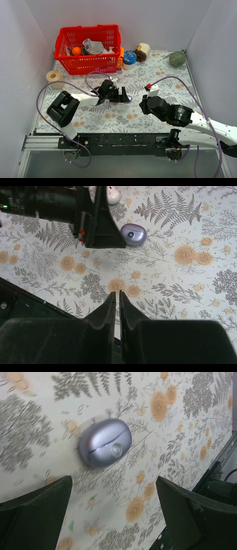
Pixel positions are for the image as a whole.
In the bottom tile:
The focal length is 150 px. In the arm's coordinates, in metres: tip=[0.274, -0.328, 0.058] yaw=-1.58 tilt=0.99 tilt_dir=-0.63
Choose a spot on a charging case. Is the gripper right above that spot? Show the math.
Charging case: at (105, 443)
Spot straight below the gripper: (93, 473)
Offset right in the image ≈ -0.003 m
Offset up in the image ≈ 0.038 m
Image right, in the arm's axes = (cos(yaw), sin(yaw)) = (cos(-1.58), sin(-1.58)) = (-0.009, -1.000)
Image up, in the arm's axes = (-sin(yaw), cos(yaw)) = (1.000, -0.009)
Move = offset right × image right + offset up × image up = -0.003 × (-0.009, -1.000) + 0.038 × (1.000, -0.009) = (0.038, 0.003) m
Goal = tip + move = (0.274, -0.328) + (0.038, 0.003) = (0.312, -0.325) m
Distance to move = √(0.038² + 0.003²) = 0.038 m
Lined up (within 0.02 m)? 0.038 ≥ 0.02, so no
